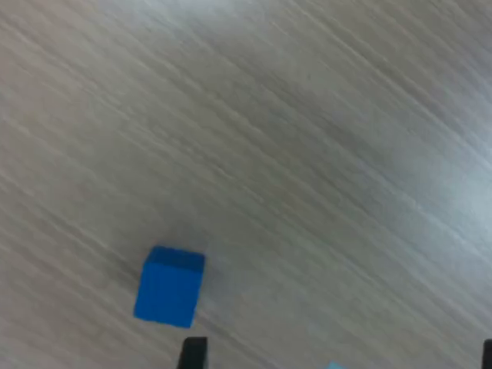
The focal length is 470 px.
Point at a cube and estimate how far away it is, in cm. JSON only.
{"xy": [173, 272], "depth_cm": 19.7}
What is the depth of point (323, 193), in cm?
22.3
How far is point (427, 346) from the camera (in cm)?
23.9
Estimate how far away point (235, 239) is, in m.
0.224
